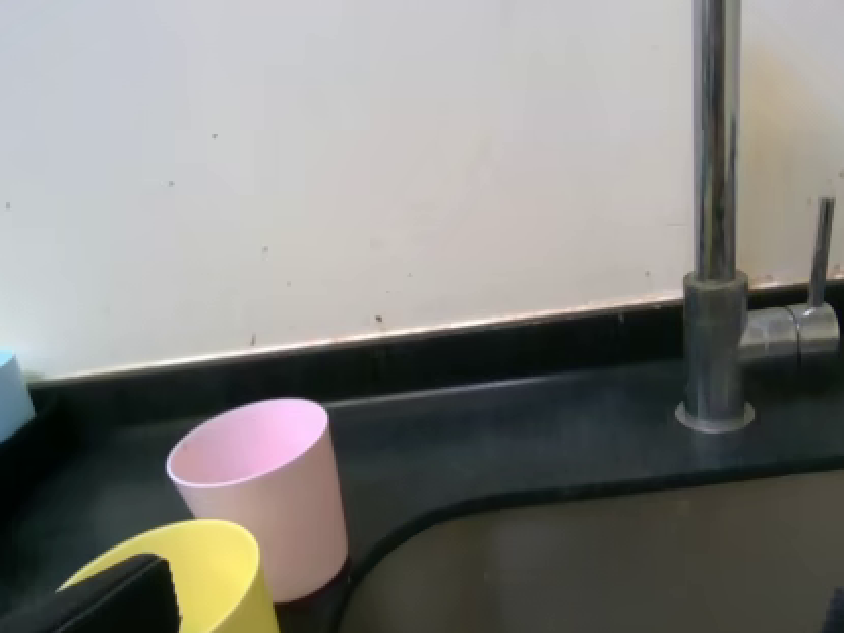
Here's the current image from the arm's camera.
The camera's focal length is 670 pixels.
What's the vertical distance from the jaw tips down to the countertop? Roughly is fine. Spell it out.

One hundred sixty-eight millimetres.

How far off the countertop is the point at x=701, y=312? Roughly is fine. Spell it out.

Eighty-two millimetres.

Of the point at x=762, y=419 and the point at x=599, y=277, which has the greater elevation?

The point at x=599, y=277.

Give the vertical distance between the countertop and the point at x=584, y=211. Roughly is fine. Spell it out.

One hundred twenty-two millimetres.

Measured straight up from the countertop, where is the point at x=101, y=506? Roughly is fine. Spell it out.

Zero millimetres.

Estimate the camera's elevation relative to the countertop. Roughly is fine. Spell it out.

Two hundred forty-two millimetres.

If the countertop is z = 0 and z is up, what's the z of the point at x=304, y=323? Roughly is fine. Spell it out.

Sixty-seven millimetres.

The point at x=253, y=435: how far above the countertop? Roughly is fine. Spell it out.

Seventy-three millimetres.

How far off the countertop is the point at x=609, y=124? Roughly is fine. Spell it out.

One hundred seventy-eight millimetres.

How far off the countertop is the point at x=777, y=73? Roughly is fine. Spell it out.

One hundred ninety-five millimetres.

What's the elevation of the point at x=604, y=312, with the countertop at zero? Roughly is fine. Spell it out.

Forty-eight millimetres.

